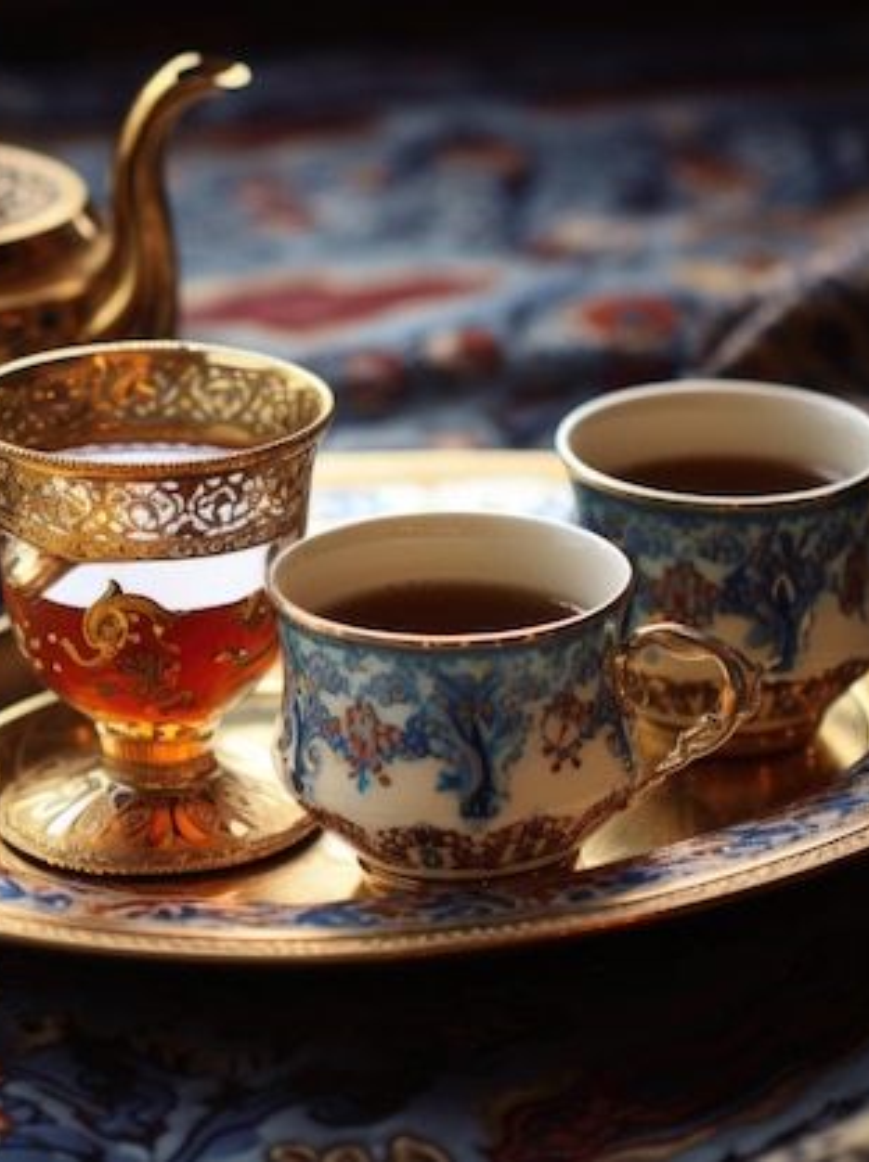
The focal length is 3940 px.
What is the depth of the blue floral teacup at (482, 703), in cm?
81.8
